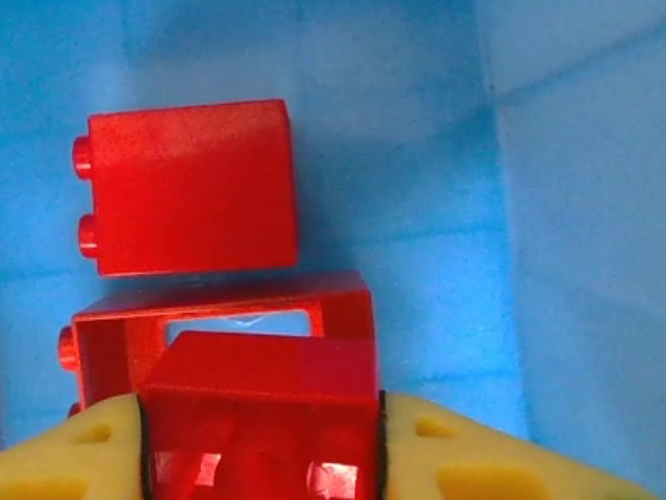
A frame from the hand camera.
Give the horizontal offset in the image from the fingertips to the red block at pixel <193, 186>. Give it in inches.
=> left: 0.5 inches
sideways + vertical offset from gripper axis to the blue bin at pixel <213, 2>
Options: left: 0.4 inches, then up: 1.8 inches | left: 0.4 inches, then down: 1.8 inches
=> left: 0.4 inches, then up: 1.8 inches
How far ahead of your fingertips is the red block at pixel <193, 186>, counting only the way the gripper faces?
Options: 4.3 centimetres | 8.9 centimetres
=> 4.3 centimetres
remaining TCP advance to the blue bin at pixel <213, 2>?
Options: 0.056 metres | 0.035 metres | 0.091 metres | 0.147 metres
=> 0.091 metres
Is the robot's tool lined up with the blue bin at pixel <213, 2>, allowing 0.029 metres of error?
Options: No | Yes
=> No
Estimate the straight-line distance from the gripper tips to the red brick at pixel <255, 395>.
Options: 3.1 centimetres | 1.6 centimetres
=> 1.6 centimetres
